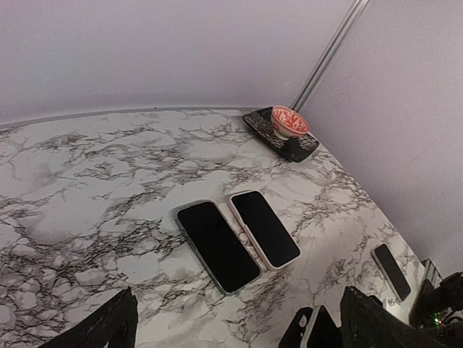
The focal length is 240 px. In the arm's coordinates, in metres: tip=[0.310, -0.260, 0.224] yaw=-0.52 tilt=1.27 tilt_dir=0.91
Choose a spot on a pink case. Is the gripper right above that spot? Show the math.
Pink case: pixel (265, 228)
Spot straight below the gripper: below the picture
Error right in the picture ≈ 0.138 m
Error up in the picture ≈ 0.205 m
Picture right, in the arm's axes = (cos(yaw), sin(yaw)) = (cos(-0.52), sin(-0.52)) = (0.868, -0.497)
Picture up, in the arm's axes = (-sin(yaw), cos(yaw)) = (0.497, 0.868)
Move = error right × picture right + error up × picture up = 0.138 × (0.868, -0.497) + 0.205 × (0.497, 0.868) = (0.222, 0.109) m
New position = tip + move = (0.310, -0.260) + (0.222, 0.109) = (0.532, -0.151) m
Distance to move = √(0.222² + 0.109²) = 0.247 m
Lined up (within 0.02 m)? 0.247 ≥ 0.02, so no
